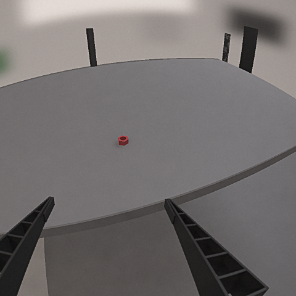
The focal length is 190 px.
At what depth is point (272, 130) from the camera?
17.41 inches

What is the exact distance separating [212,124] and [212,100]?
0.15 metres

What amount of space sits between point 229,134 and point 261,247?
1.14 meters

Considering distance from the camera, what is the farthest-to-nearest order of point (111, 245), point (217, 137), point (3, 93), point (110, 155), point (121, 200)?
point (111, 245)
point (3, 93)
point (217, 137)
point (110, 155)
point (121, 200)

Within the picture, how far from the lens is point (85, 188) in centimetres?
27.9

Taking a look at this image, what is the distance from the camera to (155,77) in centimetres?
70.3

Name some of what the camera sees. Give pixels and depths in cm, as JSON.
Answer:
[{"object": "nut", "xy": [124, 139], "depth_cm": 37.8}]

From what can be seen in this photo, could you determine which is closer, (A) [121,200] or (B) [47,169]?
(A) [121,200]

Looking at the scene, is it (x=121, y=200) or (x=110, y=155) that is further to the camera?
(x=110, y=155)

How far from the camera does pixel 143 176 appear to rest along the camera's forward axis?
0.31 m

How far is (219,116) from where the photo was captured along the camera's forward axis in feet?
1.56

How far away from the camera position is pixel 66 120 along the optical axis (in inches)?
17.29

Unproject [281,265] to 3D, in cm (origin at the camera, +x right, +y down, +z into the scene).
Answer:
(97.9, 79.2, 90.6)

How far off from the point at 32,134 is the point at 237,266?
46.0cm

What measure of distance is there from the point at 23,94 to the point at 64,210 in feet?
1.93

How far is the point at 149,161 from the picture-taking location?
1.098ft

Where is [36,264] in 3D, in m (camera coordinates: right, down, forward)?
(-0.579, 0.646, 0.748)

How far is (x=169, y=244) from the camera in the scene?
1079mm
